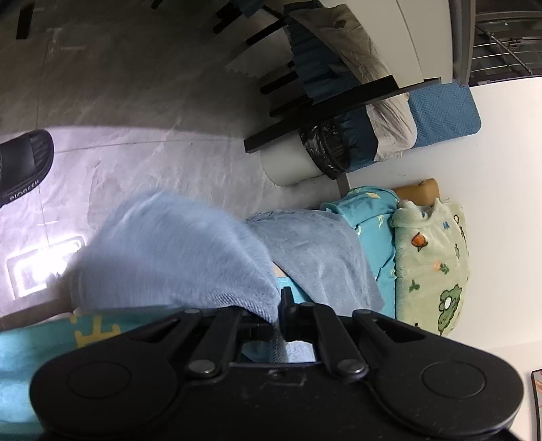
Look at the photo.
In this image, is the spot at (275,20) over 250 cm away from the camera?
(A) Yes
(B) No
B

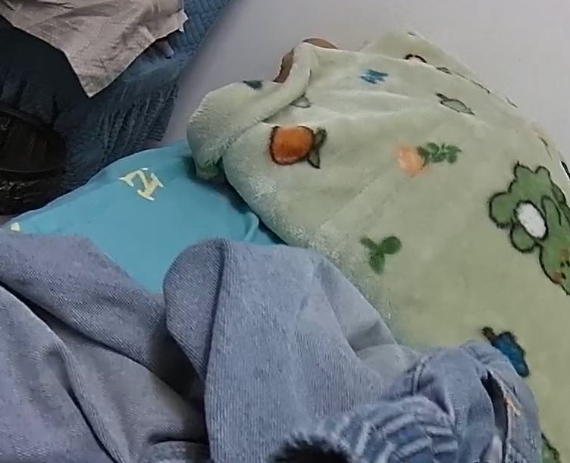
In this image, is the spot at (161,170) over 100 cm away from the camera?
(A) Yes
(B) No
B

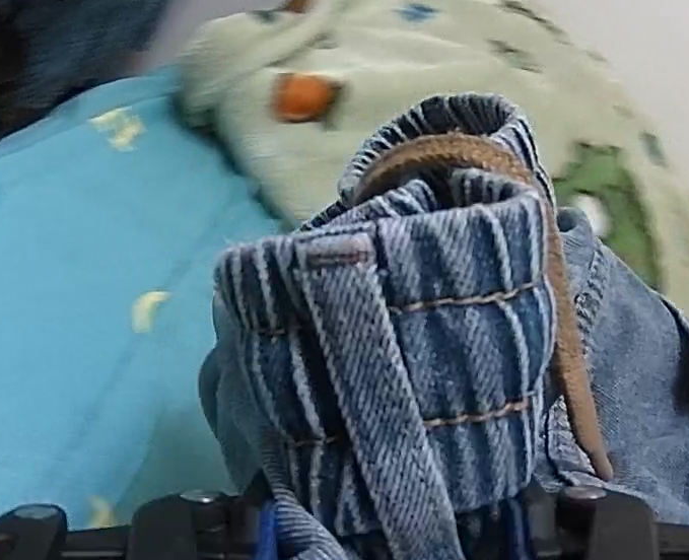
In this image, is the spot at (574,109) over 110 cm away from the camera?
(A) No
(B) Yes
A

